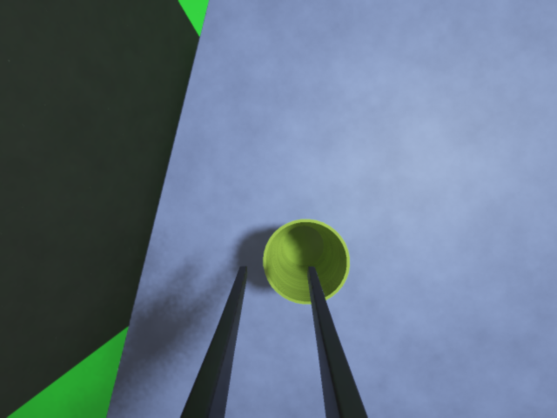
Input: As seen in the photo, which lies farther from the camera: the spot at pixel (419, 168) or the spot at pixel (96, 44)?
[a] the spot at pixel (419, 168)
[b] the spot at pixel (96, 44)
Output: [b]
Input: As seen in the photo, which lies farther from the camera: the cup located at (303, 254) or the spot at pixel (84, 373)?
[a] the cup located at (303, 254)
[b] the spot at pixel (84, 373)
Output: [b]
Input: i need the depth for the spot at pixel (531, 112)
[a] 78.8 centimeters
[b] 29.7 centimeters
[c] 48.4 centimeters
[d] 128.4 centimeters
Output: [b]
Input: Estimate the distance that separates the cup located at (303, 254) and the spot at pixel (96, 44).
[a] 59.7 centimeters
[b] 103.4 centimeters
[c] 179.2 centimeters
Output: [a]
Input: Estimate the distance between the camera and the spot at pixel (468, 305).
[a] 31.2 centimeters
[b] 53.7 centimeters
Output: [a]
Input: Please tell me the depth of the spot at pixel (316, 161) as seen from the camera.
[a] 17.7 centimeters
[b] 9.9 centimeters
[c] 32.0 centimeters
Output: [c]
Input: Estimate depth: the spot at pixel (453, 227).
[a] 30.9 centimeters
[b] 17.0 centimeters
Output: [a]
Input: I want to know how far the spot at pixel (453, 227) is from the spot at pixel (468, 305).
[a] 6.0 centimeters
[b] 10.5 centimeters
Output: [b]
